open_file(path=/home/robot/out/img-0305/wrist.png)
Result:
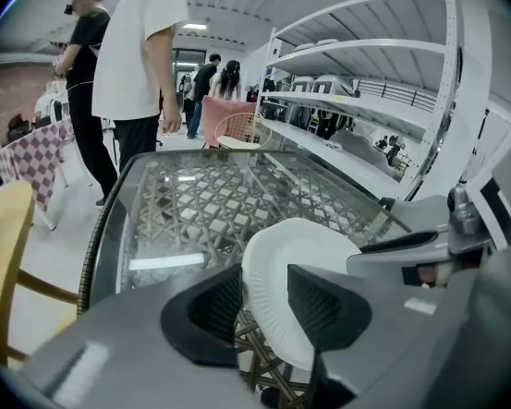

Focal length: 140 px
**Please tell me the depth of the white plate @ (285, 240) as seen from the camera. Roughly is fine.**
13 centimeters

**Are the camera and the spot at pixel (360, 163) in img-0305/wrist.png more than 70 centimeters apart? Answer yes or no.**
yes

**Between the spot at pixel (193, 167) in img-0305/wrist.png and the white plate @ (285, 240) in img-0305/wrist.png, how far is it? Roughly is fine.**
30 centimeters

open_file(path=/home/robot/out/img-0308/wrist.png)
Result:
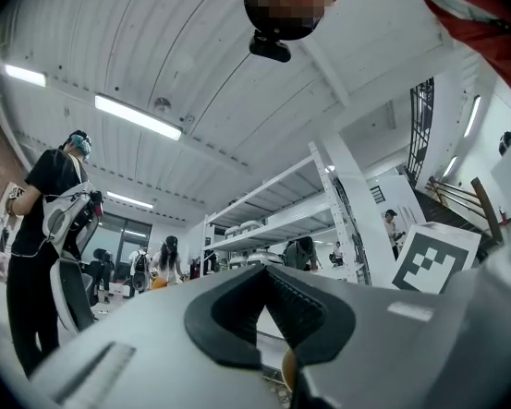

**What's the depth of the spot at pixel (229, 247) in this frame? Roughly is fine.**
190 centimeters

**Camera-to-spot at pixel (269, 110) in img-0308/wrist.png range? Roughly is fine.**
159 centimeters

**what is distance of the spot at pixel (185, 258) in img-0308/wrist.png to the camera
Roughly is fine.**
464 centimeters

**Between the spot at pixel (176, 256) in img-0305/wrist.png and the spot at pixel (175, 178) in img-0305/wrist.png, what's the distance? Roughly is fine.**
19 centimeters

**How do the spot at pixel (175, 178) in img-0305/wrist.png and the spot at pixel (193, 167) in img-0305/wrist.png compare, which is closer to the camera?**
the spot at pixel (175, 178) in img-0305/wrist.png

